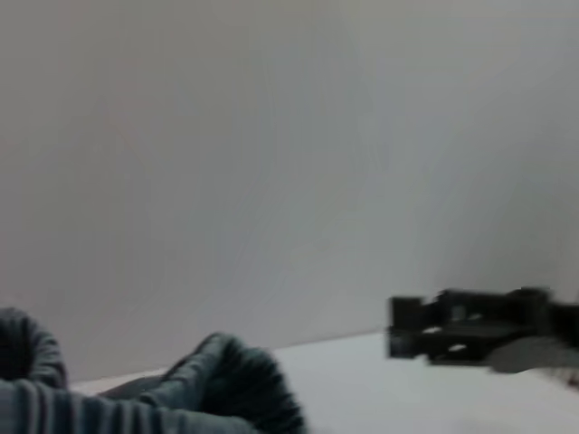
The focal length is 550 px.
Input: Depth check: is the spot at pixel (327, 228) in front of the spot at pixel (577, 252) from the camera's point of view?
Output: yep
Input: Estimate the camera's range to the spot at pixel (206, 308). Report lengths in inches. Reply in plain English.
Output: Close to 18.1 inches.
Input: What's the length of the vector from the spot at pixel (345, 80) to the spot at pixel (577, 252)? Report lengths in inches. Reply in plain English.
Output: Roughly 20.0 inches in a straight line.
